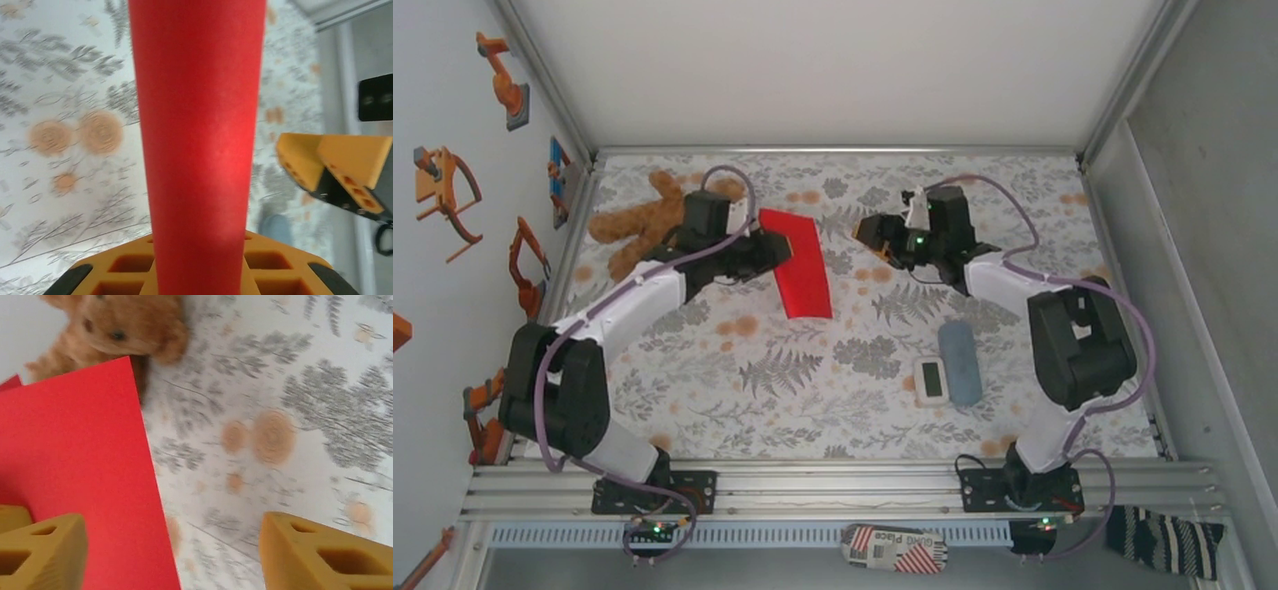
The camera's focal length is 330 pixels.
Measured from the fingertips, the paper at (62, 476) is 0.107 m away.
